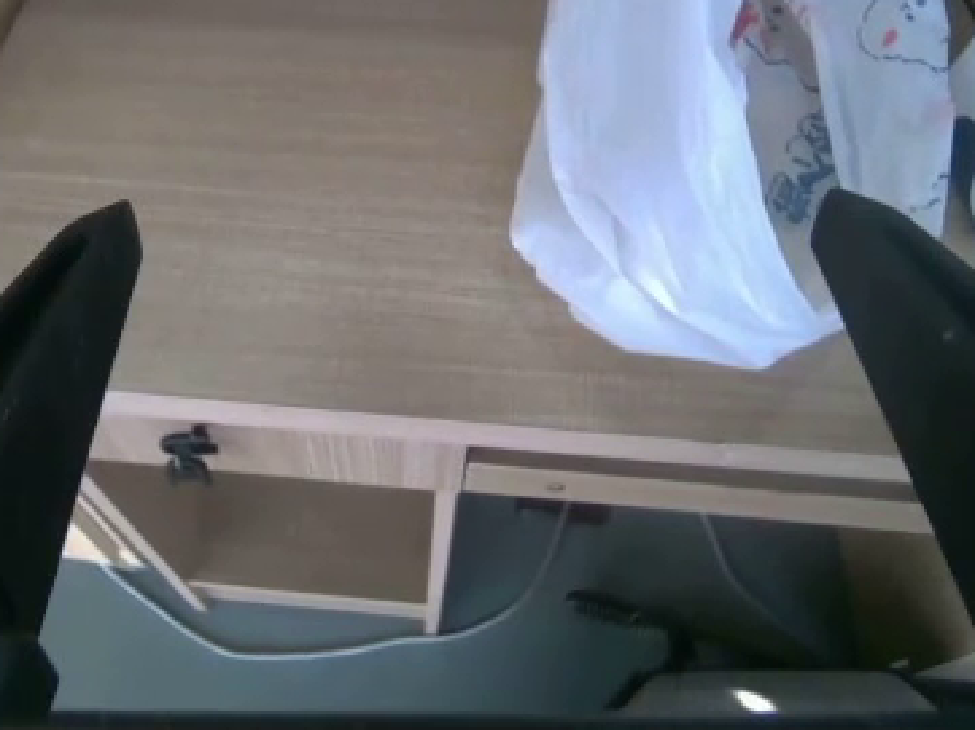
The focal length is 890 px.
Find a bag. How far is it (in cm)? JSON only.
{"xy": [688, 28], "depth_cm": 35.1}
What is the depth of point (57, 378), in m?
0.10
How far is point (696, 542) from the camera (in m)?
1.07
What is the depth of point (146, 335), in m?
0.44
